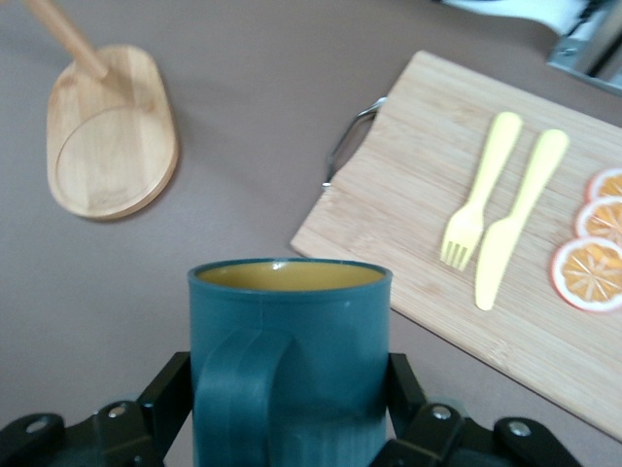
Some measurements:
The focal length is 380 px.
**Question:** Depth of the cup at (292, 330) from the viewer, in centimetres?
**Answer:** 10.6 centimetres.

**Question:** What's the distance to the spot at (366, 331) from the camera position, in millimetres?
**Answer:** 118 millimetres.

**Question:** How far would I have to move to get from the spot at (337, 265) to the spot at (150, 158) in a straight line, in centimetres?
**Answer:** 29.5 centimetres.

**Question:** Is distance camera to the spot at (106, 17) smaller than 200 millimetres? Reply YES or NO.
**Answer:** NO.

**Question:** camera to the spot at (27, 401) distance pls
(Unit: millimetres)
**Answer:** 322 millimetres.

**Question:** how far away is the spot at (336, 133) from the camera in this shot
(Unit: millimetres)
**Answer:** 375 millimetres.

